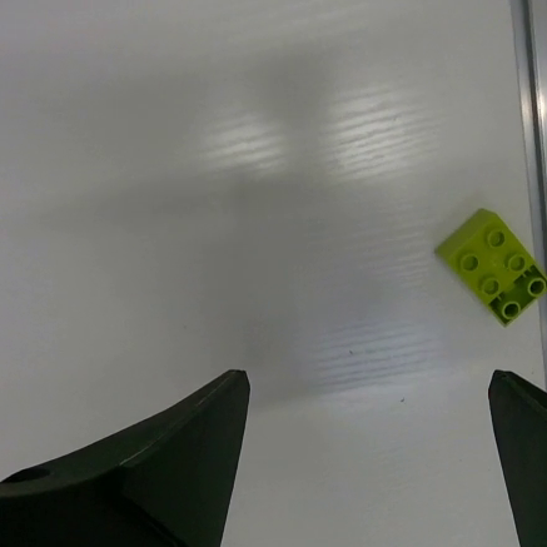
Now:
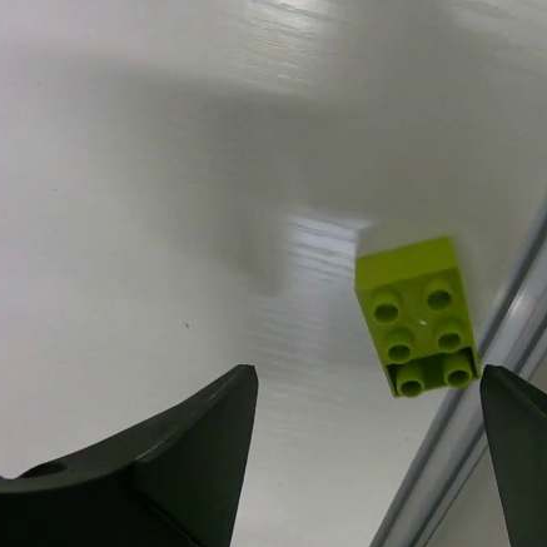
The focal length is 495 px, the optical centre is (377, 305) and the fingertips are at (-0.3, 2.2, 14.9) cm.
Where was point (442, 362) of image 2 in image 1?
[522, 280]
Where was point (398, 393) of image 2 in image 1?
[505, 319]
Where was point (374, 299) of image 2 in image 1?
[460, 259]
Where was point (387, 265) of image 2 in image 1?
[456, 241]
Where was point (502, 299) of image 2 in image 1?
[538, 212]
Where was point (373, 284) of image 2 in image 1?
[454, 253]
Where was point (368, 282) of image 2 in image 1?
[450, 254]
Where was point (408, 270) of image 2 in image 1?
[470, 235]
